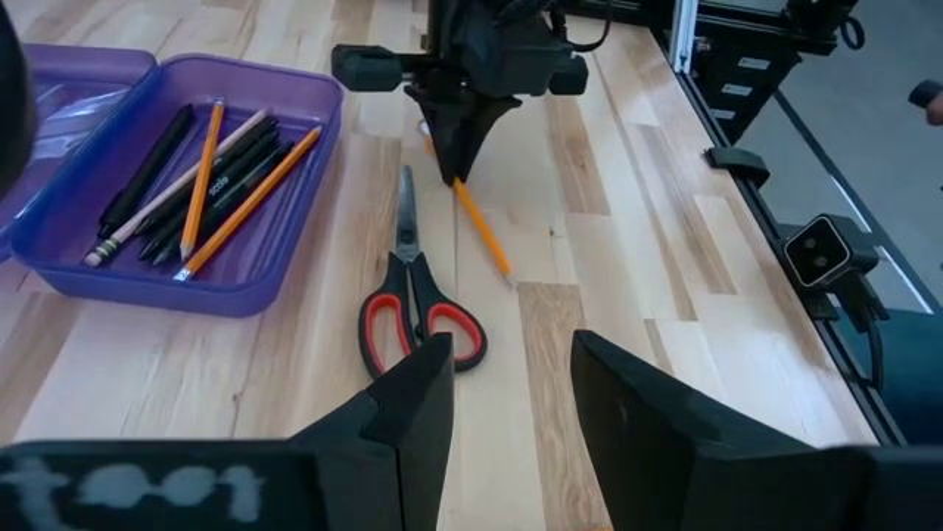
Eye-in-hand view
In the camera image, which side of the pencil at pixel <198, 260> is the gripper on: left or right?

right

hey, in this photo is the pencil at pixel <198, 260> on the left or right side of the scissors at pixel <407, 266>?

left

